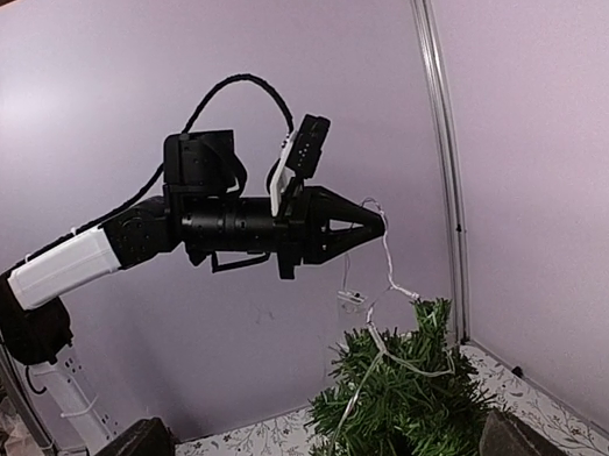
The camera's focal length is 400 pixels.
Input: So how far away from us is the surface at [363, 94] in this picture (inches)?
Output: 29.3
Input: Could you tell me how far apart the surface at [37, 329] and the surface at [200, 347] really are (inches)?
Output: 15.0
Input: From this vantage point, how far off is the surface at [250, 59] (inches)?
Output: 26.5
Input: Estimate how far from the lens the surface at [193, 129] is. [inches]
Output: 26.4
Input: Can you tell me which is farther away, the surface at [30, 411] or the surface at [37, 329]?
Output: surface at [30, 411]
